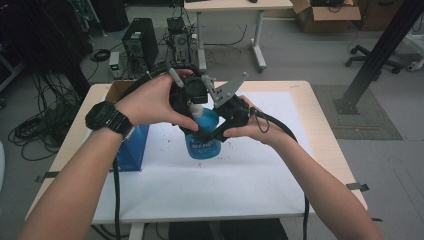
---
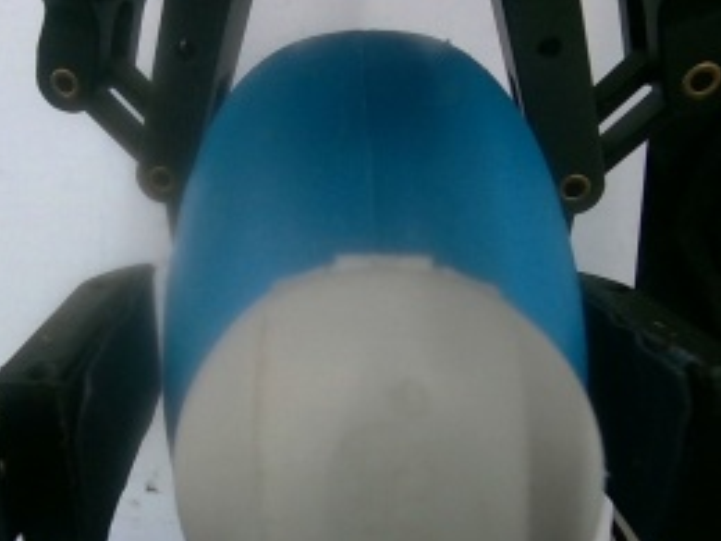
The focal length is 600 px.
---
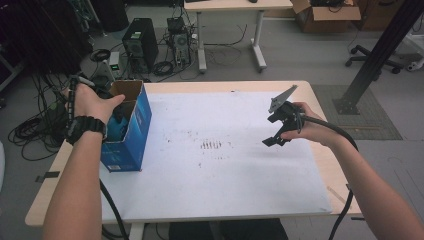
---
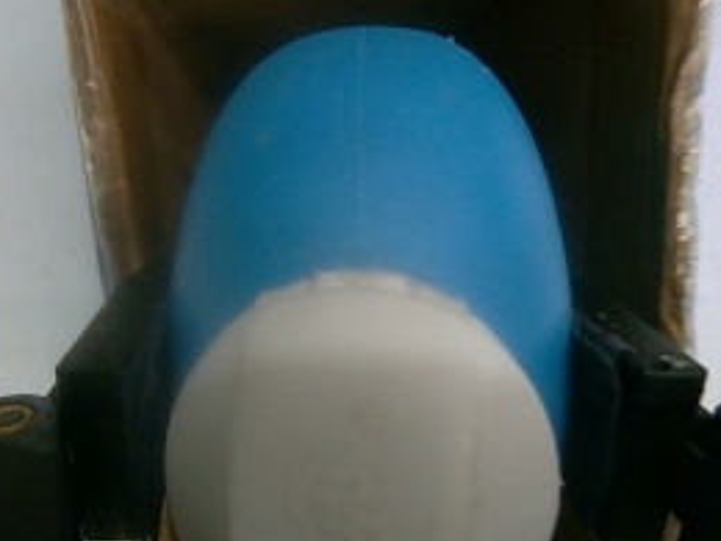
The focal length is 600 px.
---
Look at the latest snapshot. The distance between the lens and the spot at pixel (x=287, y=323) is 0.063 metres.
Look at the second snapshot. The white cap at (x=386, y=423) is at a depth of 0.045 metres.
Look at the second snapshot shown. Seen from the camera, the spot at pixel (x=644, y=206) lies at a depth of 0.467 metres.
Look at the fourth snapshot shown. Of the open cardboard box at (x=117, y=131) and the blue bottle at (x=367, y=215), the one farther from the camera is the open cardboard box.
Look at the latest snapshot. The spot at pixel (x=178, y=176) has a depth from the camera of 0.128 metres.
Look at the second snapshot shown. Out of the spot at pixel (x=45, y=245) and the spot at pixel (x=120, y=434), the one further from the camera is the spot at pixel (x=45, y=245).
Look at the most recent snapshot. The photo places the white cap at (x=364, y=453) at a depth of 0.060 metres.
